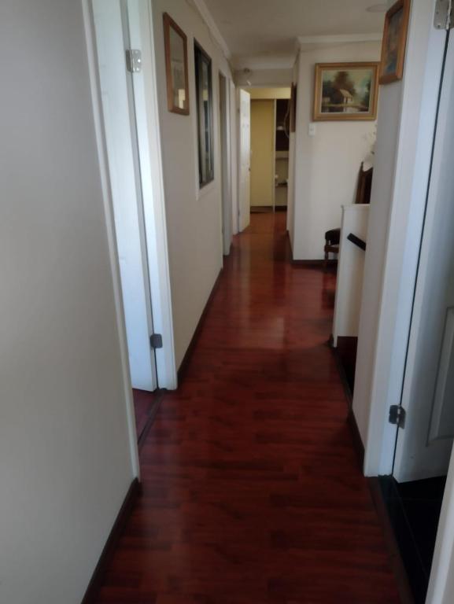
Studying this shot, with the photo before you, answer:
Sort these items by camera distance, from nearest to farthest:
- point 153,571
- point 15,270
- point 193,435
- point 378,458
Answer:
point 15,270
point 153,571
point 378,458
point 193,435

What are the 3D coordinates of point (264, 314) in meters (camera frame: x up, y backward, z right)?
(-0.10, -3.72, 0.31)

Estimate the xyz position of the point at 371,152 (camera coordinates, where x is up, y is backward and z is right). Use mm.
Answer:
(1591, -4742, 1537)

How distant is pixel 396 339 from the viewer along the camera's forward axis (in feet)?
5.52

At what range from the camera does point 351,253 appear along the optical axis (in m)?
2.81

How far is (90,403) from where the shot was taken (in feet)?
4.58

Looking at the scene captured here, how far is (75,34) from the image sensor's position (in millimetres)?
1256

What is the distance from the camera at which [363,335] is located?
199 cm

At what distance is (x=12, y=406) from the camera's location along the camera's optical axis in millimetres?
979

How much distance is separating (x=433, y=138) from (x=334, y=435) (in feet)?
4.58

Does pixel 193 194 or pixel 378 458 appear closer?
pixel 378 458

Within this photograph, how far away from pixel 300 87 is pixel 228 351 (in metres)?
3.05

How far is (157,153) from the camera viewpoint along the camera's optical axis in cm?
219

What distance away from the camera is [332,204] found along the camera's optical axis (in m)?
4.96

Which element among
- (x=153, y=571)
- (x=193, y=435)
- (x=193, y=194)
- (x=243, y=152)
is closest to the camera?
(x=153, y=571)

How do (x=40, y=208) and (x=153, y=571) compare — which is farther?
(x=153, y=571)

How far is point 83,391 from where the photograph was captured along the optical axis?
1.35 metres

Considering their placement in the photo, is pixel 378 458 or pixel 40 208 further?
pixel 378 458

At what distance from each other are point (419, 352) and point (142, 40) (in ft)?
5.85

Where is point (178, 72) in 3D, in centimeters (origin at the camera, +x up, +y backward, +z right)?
(129, -250, -27)

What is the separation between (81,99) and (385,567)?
5.84 ft

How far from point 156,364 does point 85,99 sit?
1.57 metres

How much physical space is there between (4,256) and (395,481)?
5.58ft
